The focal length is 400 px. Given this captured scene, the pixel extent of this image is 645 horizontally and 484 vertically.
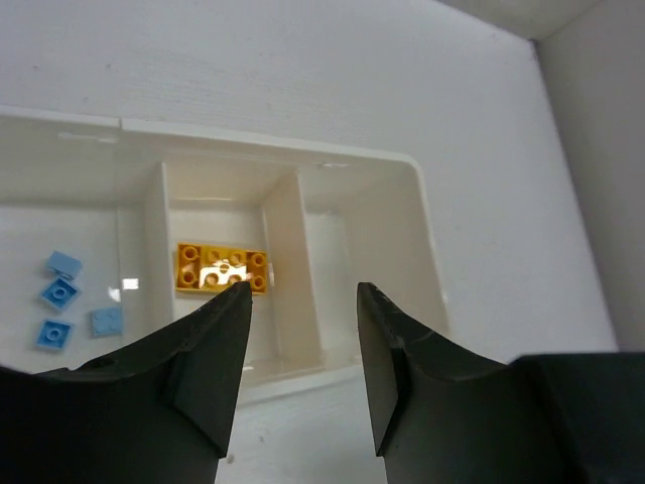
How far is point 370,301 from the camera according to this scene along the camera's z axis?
0.119 meters

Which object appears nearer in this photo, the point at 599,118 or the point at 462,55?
the point at 462,55

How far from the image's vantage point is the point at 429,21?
510 millimetres

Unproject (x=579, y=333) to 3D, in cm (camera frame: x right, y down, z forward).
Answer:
(33.9, 11.3, 51.9)

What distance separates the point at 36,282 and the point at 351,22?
389mm

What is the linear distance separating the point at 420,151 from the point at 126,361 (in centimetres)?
41.2

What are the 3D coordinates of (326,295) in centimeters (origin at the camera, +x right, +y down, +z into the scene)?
(0.1, 4.0, 33.0)

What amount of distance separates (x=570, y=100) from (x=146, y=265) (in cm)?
70.2

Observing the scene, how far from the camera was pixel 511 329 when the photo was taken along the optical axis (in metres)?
0.448

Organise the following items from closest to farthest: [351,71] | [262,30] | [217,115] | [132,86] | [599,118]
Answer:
[132,86] → [217,115] → [262,30] → [351,71] → [599,118]

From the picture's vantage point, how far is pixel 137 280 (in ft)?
0.849

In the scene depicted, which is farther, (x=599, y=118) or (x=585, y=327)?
(x=599, y=118)

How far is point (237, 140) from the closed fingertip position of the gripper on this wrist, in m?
0.111

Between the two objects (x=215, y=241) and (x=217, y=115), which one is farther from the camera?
(x=217, y=115)

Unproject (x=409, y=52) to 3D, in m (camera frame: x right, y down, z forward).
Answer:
(0.102, -0.234, 0.471)

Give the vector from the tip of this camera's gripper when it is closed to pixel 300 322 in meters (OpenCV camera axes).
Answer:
(-0.010, 0.034, 0.117)

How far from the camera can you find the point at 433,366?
6.9 cm

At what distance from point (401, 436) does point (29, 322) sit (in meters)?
0.239

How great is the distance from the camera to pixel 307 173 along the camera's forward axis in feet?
0.902

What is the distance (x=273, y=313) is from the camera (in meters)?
0.302

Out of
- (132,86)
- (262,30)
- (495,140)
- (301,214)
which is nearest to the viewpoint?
(301,214)

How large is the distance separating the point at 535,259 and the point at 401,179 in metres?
0.306

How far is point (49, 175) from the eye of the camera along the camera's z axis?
21.5 centimetres

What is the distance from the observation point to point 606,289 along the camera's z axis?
1.984 ft

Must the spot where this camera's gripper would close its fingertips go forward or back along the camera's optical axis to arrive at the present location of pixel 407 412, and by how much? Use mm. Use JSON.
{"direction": "back", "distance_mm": 80}

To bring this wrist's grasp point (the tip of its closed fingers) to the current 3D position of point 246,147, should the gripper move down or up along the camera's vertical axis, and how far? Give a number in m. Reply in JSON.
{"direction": "up", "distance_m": 0.074}

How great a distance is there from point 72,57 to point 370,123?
26.1 cm
